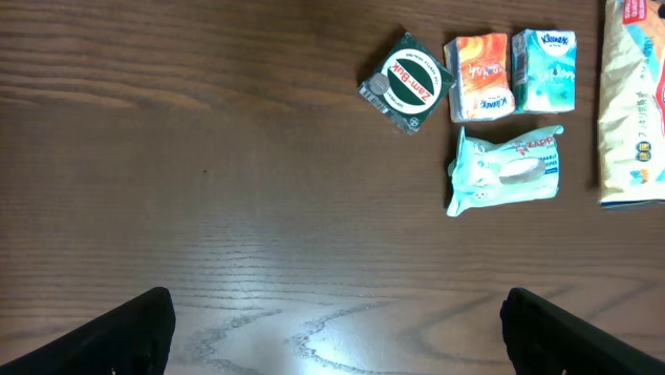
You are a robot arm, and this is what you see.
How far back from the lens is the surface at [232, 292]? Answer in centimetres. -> Roughly 30.8 cm.
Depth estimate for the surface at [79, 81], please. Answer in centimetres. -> Roughly 27.9 cm.
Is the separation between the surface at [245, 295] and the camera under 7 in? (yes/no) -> No.
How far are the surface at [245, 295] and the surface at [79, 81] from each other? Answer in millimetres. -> Roughly 229 mm.
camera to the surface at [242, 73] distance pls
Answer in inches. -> Roughly 11.7 in.
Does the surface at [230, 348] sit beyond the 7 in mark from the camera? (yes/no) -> Yes.
